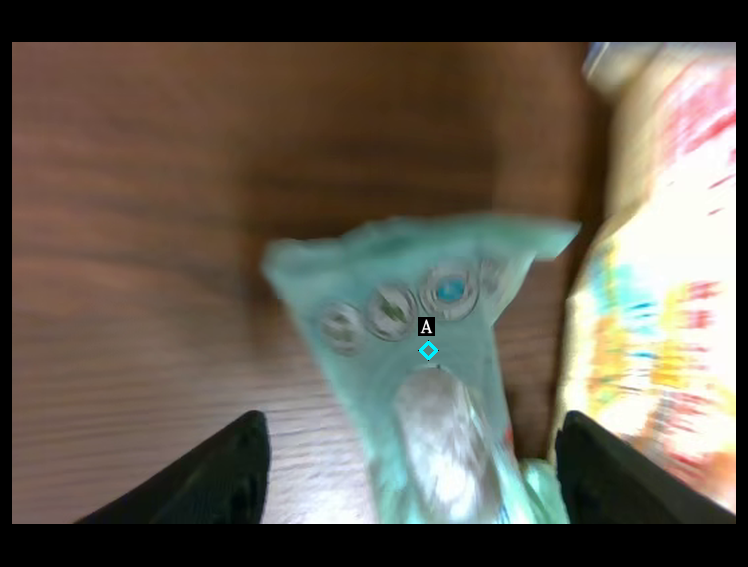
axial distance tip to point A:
0.020 m.
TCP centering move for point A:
0.006 m to the right, then 0.009 m up.
